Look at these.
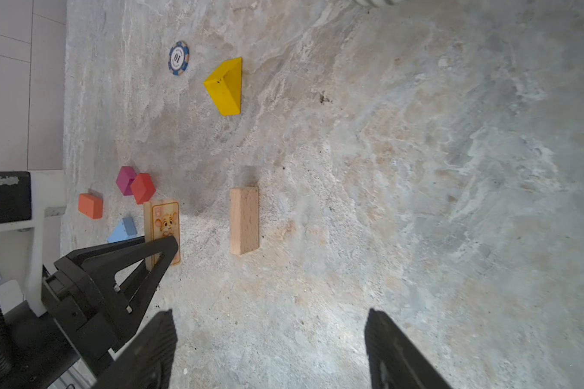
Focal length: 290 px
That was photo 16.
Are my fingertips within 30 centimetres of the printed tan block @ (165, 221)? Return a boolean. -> True
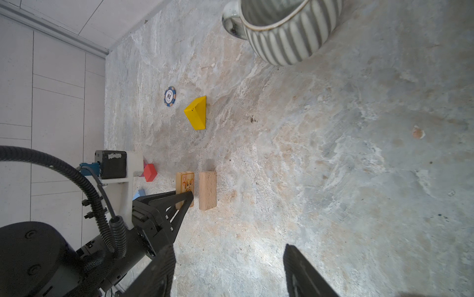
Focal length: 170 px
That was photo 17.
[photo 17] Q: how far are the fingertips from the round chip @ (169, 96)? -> Estimated at 35.7 centimetres.
